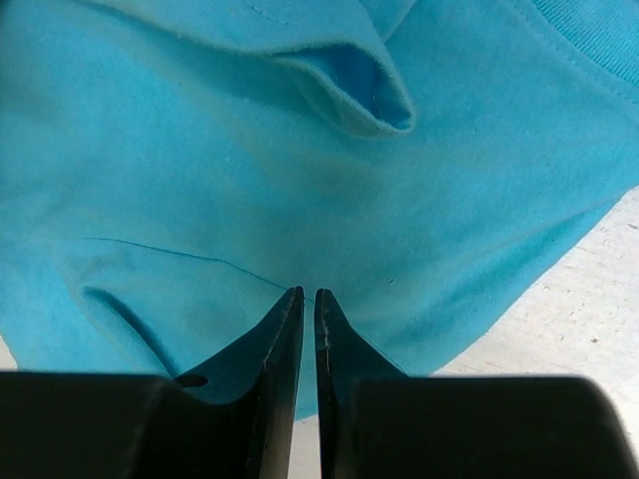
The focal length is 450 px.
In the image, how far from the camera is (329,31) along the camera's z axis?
110 mm

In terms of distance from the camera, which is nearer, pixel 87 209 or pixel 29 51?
pixel 29 51

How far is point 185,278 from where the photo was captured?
17.5 cm

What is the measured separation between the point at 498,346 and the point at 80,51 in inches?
6.98

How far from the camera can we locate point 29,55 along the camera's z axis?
149 millimetres

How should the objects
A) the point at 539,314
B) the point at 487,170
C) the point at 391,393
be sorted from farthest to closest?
the point at 539,314 → the point at 487,170 → the point at 391,393

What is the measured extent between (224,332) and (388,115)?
107mm

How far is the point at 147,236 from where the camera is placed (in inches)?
6.71

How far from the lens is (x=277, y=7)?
0.111 metres

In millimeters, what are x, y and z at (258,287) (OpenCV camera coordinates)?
(-23, 18, 172)

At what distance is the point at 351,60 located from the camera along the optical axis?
124mm

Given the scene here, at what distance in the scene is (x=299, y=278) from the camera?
0.551 ft

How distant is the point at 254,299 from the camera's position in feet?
0.571

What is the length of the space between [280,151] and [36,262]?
117mm

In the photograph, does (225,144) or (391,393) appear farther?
(225,144)

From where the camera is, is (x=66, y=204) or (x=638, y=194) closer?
(x=638, y=194)

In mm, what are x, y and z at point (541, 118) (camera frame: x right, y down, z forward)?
(63, -35, 128)

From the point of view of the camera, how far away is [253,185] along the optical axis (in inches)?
6.15

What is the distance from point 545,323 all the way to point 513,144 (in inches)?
2.74

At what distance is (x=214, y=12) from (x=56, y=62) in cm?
6.7

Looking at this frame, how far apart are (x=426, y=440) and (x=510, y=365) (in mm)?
154

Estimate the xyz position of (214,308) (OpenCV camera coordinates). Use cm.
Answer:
(-4.1, 2.7, 17.8)

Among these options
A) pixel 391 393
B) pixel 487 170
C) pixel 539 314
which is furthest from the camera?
pixel 539 314
